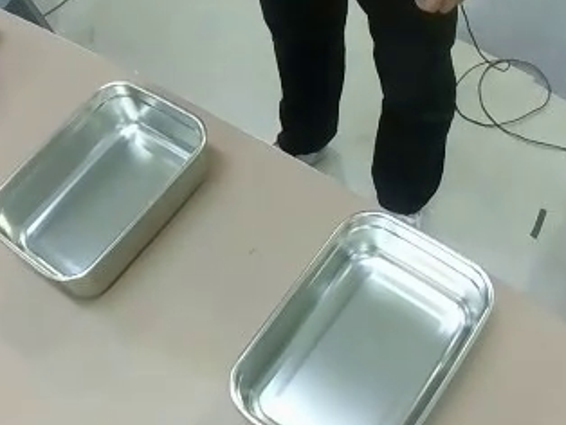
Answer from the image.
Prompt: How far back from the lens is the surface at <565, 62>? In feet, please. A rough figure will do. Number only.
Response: 6

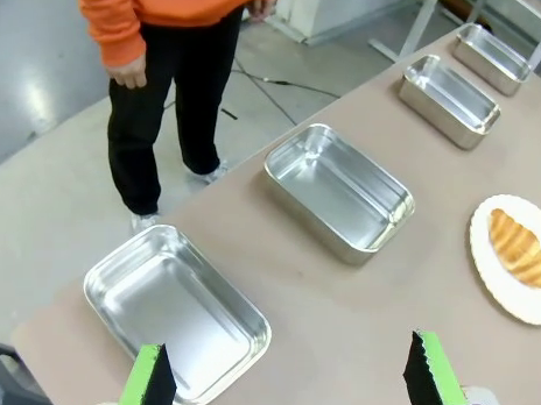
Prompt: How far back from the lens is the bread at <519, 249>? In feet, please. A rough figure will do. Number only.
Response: 2

